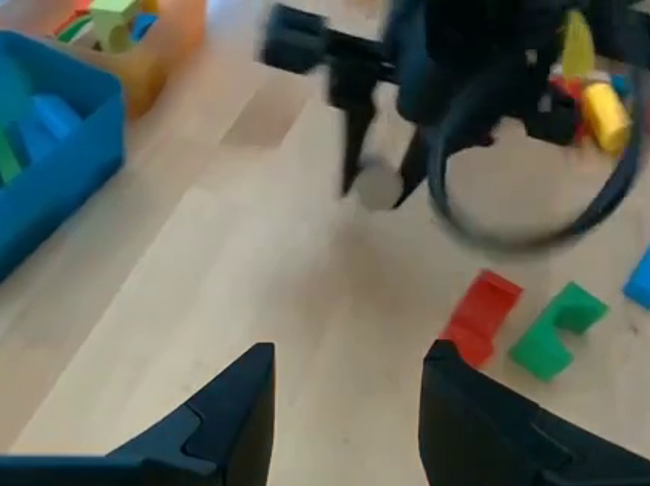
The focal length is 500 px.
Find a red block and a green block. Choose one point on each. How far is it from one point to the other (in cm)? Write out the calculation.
Red block: at (491, 295), depth ≈ 33.4 cm
Green block: at (575, 309), depth ≈ 32.7 cm
Gap across the image ≈ 5.3 cm
Depth gap = 33.4 − 32.7 = 0.7 cm
Distance = √(gap across the image² + depth gap²) = √(5.3² + 0.7²) = 5.3 cm
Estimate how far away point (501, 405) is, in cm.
7.4
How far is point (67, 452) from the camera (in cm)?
28.1
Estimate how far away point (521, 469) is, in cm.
6.1
